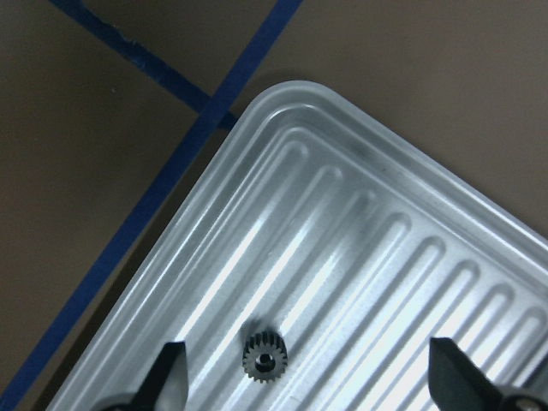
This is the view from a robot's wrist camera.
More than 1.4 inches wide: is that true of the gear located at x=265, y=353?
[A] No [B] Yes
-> [A]
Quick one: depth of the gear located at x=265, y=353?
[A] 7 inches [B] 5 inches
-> [A]
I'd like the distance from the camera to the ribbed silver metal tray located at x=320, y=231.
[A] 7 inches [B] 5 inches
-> [A]
